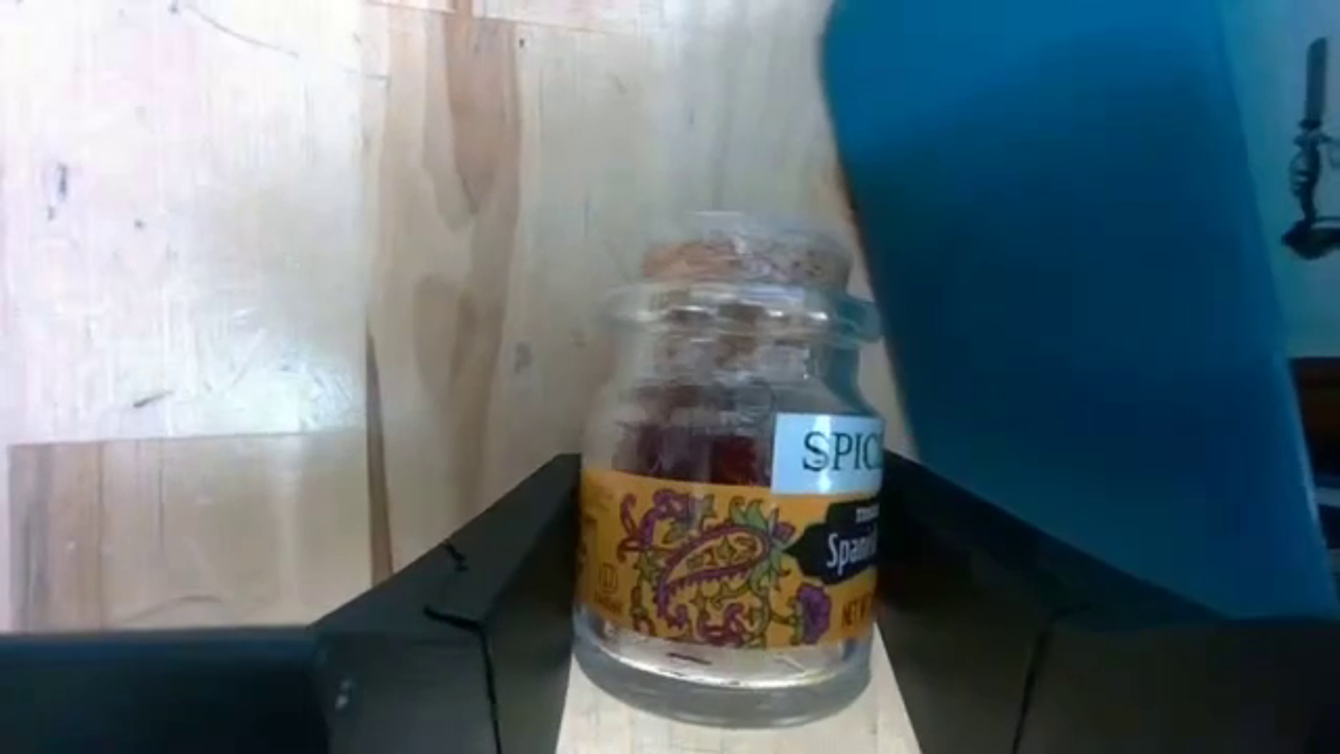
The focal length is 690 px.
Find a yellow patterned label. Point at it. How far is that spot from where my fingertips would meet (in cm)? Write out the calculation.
Where the fingertips would meet: pixel (735, 489), depth ~ 10.9 cm
Yellow patterned label: pixel (719, 564), depth ~ 7.6 cm
Ahead = object depth - fingertip depth = 7.6 - 10.9 = -3.3 cm
Right of the fingertips ~ -0.5 cm
Down from the fingertips ~ 0.3 cm
Distance = sqrt(ahead**2 + right**2 + down**2) = sqrt((-3.3)**2 + (-0.5)**2 + 0.3**2) = 3.4 cm
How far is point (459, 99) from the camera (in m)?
0.10
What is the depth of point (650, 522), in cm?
7.9
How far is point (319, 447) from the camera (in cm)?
9.7
